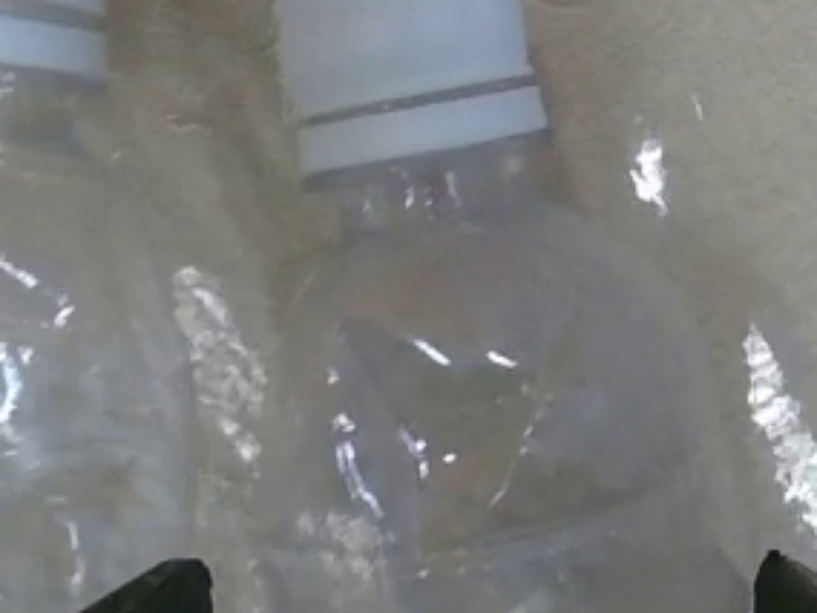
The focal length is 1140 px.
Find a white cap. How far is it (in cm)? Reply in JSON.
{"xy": [381, 35], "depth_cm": 15.5}
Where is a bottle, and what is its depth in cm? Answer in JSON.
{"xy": [501, 539], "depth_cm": 16.2}
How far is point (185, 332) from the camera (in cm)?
18.2
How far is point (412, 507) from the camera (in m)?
0.161
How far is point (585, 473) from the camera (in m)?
0.161
